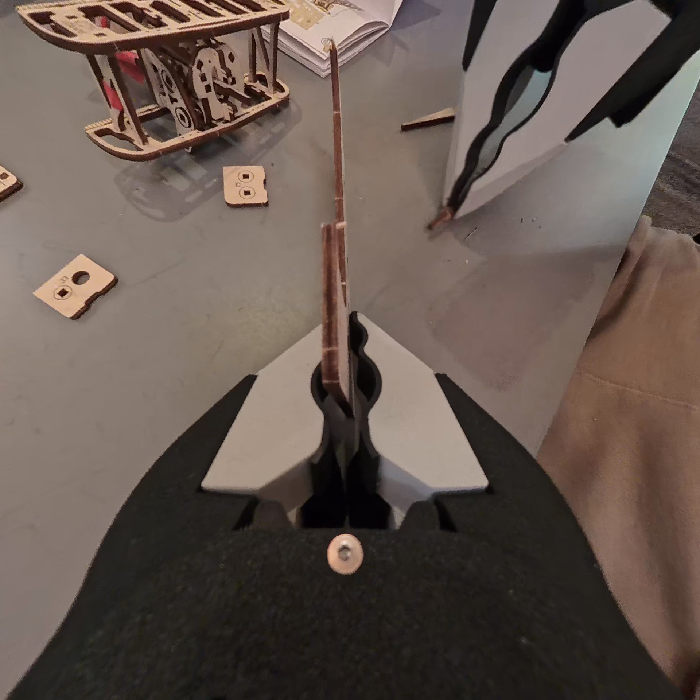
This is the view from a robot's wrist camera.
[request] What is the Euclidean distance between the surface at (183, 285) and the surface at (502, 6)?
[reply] Approximately 7.6 inches
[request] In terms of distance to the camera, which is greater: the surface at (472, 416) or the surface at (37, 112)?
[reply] The surface at (37, 112)
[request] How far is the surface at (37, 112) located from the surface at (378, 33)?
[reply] Approximately 10.0 inches
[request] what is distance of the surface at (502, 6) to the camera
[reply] Approximately 4.9 inches
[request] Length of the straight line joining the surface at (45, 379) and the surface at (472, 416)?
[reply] Approximately 7.3 inches
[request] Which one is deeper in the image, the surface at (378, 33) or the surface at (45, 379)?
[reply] The surface at (378, 33)
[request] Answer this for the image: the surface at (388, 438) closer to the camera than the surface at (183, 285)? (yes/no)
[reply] Yes
